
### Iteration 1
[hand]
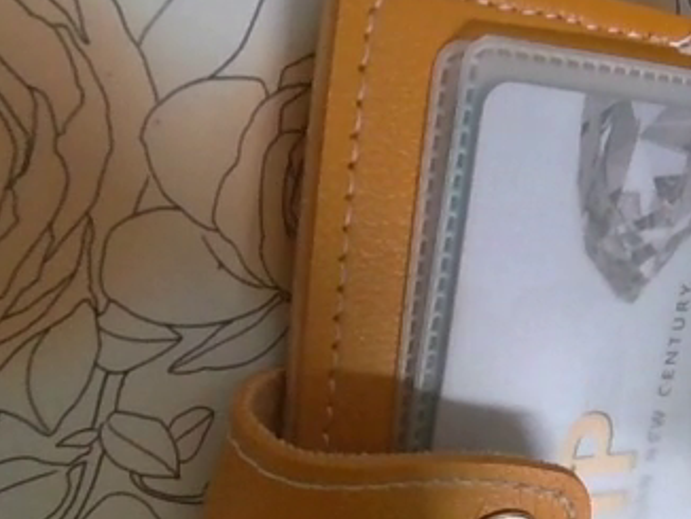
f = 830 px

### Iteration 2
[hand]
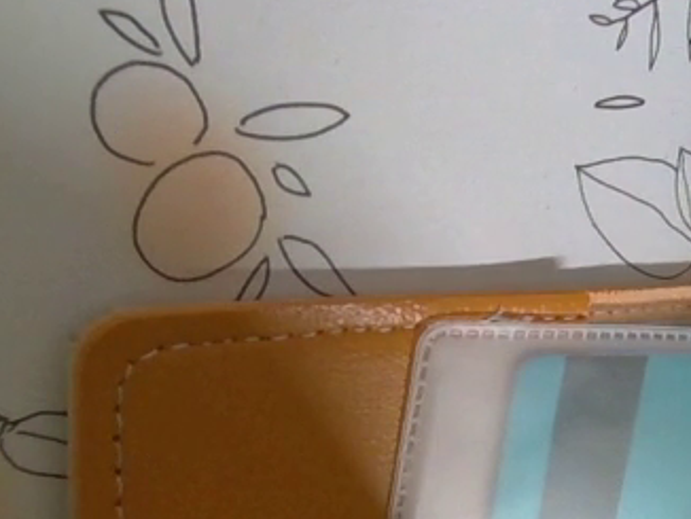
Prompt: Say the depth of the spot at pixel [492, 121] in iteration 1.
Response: 82 millimeters.

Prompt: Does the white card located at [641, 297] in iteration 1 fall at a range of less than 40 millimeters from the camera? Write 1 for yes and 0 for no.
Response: 0

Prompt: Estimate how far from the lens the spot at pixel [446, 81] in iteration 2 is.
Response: 86 millimeters.

